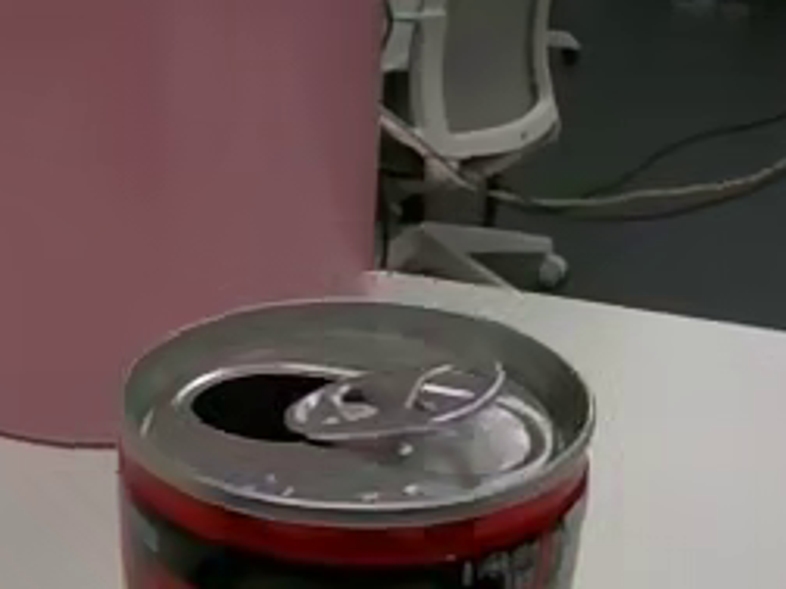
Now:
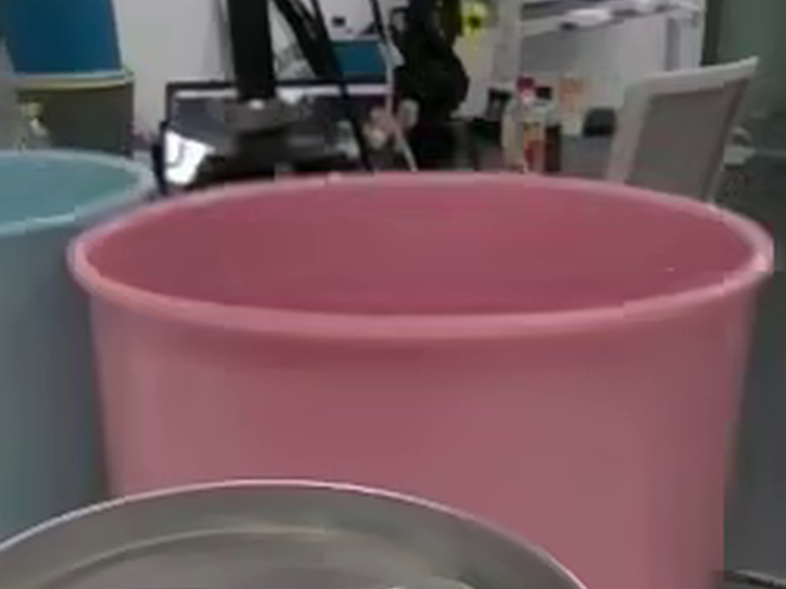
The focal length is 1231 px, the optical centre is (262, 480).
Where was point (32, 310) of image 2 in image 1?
out of view
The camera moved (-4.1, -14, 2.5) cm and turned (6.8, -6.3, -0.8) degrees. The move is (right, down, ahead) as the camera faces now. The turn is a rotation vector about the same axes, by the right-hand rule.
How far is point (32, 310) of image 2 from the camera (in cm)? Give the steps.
In image 1: out of view, so can't triangulate
Estimated depth ≈ 33.3 cm
